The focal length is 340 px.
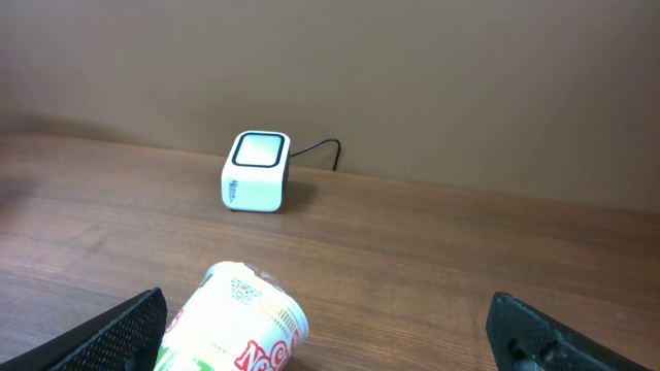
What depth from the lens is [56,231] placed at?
0.431 meters

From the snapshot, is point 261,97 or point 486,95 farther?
point 261,97

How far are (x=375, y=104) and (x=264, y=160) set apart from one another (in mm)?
221

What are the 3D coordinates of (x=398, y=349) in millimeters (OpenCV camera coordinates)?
(64, 148, 297)

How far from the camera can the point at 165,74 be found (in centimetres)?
64.9

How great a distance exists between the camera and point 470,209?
1.770 ft

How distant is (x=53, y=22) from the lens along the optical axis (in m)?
0.655

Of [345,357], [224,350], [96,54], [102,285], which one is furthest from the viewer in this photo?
[96,54]

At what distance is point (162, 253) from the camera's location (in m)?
0.403

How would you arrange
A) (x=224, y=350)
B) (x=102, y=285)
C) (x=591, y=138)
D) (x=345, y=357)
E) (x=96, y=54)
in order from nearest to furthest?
(x=224, y=350) < (x=345, y=357) < (x=102, y=285) < (x=591, y=138) < (x=96, y=54)

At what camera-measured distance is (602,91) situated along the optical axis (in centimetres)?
49.7

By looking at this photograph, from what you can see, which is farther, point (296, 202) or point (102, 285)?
point (296, 202)

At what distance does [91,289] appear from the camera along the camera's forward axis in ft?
1.126

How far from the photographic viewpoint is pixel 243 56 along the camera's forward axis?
59.9cm

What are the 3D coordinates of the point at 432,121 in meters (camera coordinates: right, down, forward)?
(0.181, -0.109, 0.572)

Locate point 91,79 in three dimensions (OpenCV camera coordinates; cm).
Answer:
(-49.2, -21.9, 69.2)

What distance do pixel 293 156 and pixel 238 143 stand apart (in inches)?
5.93

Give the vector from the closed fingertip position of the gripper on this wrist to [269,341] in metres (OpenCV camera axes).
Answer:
(-0.038, 0.070, 0.127)

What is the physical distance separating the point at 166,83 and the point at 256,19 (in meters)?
0.232

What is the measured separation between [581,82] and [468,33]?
0.606 feet

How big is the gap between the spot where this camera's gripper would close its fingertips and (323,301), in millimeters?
265

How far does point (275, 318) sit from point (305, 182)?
0.380 meters

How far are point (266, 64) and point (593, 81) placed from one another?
520 mm

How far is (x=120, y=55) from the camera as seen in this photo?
2.142 ft

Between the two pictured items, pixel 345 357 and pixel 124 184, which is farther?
pixel 124 184

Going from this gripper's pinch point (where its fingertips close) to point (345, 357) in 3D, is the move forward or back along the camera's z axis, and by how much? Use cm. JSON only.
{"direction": "forward", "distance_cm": 19.3}

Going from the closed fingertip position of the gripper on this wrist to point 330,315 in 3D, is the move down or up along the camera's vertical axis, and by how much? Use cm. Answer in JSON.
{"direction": "down", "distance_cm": 9.4}
